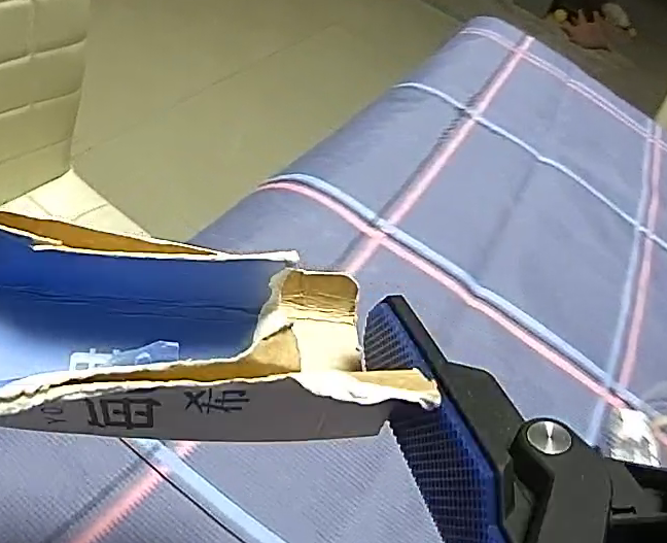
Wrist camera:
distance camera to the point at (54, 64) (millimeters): 547
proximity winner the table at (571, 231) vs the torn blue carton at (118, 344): torn blue carton
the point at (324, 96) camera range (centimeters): 183
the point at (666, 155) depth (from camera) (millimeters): 532
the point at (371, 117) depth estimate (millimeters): 406
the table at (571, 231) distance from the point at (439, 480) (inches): 13
